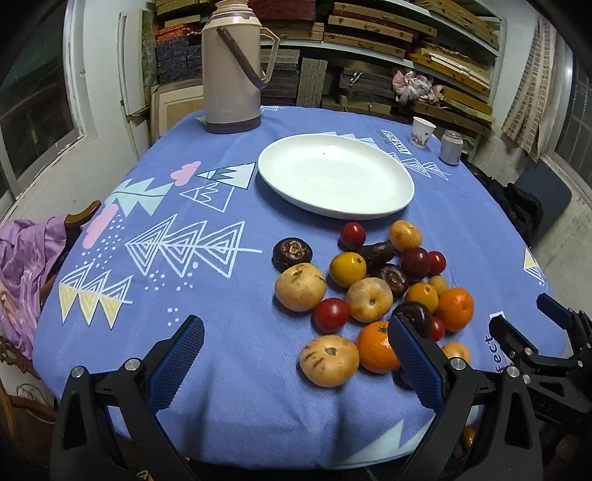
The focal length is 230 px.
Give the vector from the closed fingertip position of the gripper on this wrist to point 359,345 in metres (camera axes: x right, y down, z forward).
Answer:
(0.051, 0.041, 0.039)

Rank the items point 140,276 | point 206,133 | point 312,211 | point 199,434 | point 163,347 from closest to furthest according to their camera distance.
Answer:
1. point 163,347
2. point 199,434
3. point 140,276
4. point 312,211
5. point 206,133

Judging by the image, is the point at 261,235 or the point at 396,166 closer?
the point at 261,235

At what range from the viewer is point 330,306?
7.66 inches

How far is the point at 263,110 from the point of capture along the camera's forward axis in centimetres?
63.0

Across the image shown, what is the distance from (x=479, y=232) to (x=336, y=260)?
1.055 feet

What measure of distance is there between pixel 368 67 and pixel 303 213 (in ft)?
4.801

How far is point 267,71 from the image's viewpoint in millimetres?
454

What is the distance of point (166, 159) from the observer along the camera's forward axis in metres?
0.403

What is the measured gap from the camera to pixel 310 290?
7.55 inches

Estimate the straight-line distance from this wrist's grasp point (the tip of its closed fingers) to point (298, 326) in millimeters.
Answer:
82

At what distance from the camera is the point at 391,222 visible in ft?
1.028

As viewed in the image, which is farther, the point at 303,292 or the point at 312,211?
the point at 312,211

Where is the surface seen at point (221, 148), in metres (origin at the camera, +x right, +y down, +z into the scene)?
(-0.164, -0.225, 0.442)

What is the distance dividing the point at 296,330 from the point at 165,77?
1.828 meters

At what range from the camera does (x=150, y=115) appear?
1205 millimetres

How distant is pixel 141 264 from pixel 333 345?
236 mm

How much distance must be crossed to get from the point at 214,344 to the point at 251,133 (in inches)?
19.70

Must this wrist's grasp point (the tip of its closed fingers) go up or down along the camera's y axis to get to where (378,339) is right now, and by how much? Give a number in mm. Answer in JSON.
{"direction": "down", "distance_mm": 34}

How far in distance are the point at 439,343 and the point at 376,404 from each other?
97mm

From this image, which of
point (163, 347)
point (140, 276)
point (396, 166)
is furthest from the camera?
point (396, 166)

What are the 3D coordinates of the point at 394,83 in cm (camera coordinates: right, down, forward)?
(63.7, -109.6, 108.0)

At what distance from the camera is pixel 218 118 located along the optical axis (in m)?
0.482

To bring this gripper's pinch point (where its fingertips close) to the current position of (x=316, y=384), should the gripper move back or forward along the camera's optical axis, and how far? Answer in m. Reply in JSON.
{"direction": "forward", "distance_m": 0.024}

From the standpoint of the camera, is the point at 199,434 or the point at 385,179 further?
the point at 385,179

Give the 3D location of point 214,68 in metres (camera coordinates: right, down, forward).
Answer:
(-0.193, -0.430, 0.378)

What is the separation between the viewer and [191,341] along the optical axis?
0.096m
